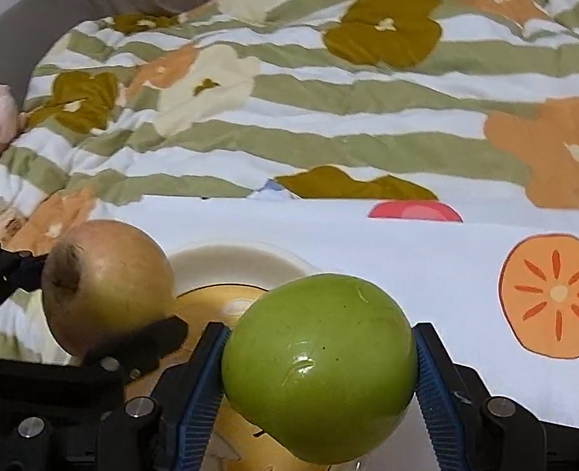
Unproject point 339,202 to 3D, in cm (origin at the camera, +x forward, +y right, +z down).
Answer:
(29.5, 3.8, -2.5)

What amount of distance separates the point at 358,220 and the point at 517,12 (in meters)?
0.77

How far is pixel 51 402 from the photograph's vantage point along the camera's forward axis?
10.6 cm

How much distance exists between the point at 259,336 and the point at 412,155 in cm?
47.7

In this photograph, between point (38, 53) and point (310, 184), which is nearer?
point (310, 184)

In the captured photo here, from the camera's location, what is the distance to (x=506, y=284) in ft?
0.66

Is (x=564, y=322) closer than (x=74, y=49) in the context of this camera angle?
Yes

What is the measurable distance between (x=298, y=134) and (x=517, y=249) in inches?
18.29

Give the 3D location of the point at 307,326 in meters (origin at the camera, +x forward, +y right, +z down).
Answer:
(0.091, 0.004, 0.022)

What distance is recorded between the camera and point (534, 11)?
651mm

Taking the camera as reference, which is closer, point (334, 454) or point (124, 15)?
point (334, 454)

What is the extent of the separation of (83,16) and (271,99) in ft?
3.45

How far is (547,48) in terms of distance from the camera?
503 mm

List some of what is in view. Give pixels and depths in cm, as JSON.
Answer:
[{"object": "green apple", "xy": [319, 370], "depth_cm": 8.5}, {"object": "flowered striped quilt", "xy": [379, 105], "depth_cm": 59.4}]

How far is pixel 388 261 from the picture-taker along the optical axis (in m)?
0.24

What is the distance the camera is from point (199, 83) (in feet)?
2.55

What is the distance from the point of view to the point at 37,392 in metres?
0.10

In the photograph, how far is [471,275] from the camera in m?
0.21
